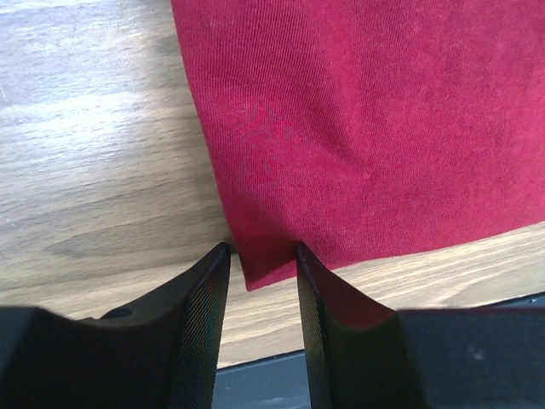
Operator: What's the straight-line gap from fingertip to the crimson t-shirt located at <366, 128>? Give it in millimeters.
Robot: 68 millimeters
